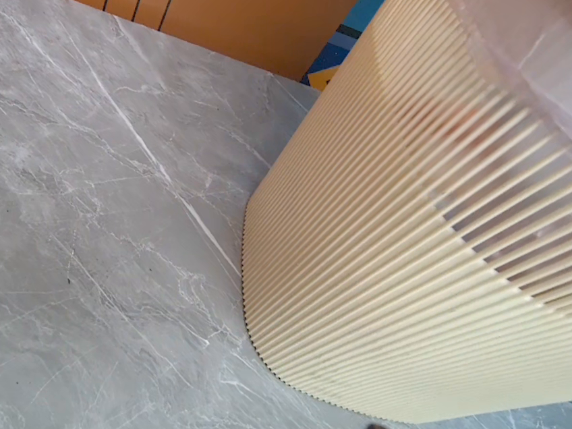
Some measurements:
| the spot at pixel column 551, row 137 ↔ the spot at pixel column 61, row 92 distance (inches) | 15 |
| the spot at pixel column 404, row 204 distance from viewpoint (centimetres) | 25 |
